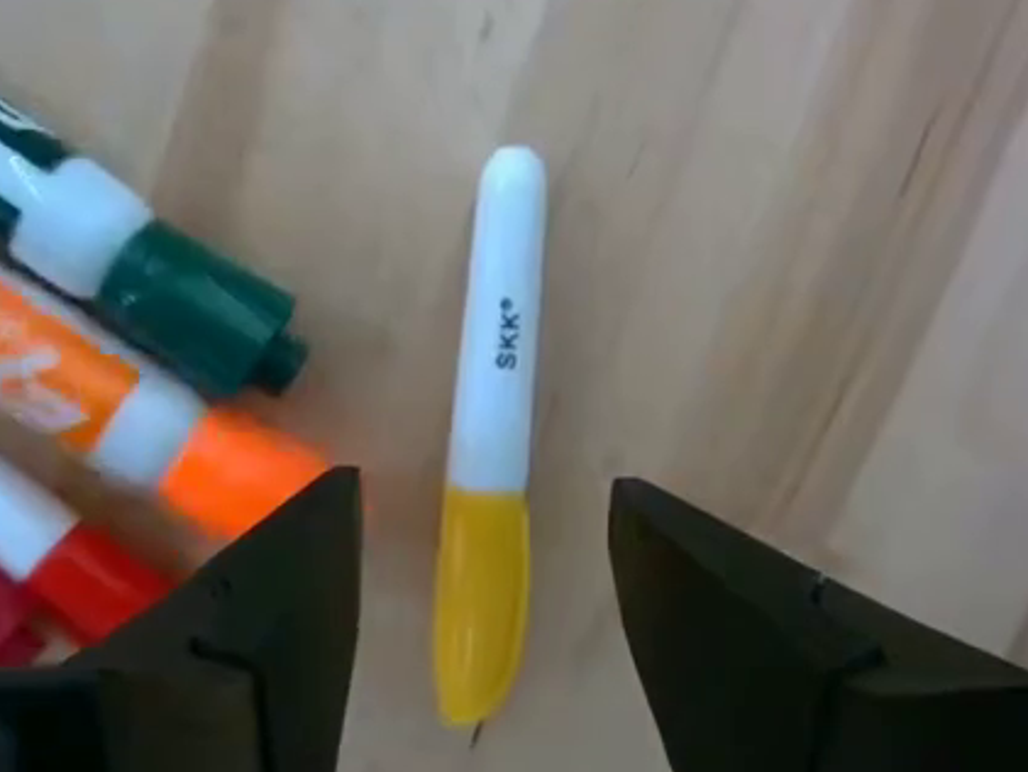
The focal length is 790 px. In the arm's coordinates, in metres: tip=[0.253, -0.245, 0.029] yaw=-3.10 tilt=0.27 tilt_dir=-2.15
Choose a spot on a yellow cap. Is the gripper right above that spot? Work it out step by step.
Yellow cap: at (482, 597)
Where the gripper would land: (473, 486)
Gap right in the image ≈ 0.001 m
Gap up in the image ≈ -0.017 m
Image right, in the arm's axes = (cos(yaw), sin(yaw)) = (cos(-3.10), sin(-3.10)) = (-0.999, -0.042)
Image up, in the arm's axes = (-sin(yaw), cos(yaw)) = (0.042, -0.999)
Move = gap right · image right + gap up · image up = 0.001 · (-0.999, -0.042) + (-0.017) · (0.042, -0.999) = (-0.002, 0.017) m
Target = tip + move = (0.253, -0.245) + (-0.002, 0.017) = (0.251, -0.228) m
Length of the move = √((-0.002)² + 0.017²) = 0.017 m
Lined up (within 0.02 m)? 0.017 < 0.02, so yes
